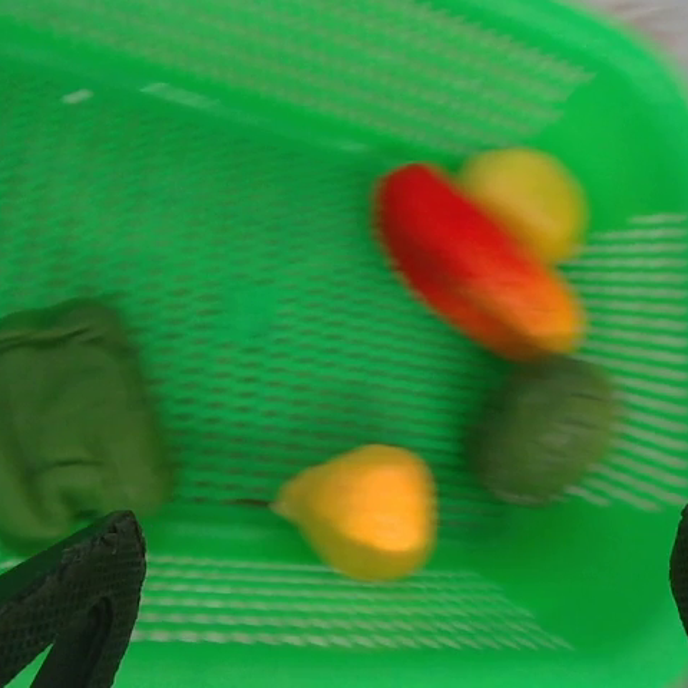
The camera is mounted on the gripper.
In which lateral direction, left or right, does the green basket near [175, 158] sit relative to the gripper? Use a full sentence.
With respect to the fingers, the green basket near [175, 158] is located on the left.
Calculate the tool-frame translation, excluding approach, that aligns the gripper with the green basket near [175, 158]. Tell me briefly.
The gripper should go 0.105 m left and 0.032 m up.
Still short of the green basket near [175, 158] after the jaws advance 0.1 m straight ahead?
yes
